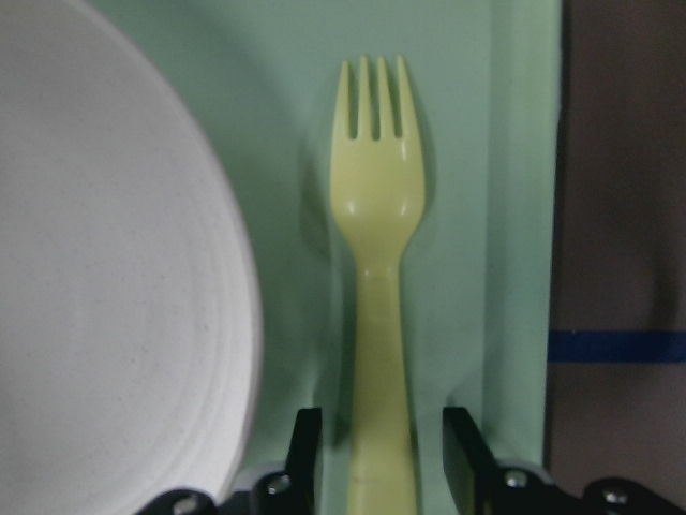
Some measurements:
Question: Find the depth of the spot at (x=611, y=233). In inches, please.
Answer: 6

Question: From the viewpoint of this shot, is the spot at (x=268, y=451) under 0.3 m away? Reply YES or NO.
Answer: YES

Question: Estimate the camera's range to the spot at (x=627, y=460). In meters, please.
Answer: 0.15

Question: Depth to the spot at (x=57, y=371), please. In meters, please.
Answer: 0.16

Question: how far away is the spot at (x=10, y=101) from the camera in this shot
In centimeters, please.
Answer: 15

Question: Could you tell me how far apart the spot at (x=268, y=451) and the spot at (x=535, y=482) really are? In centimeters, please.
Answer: 9

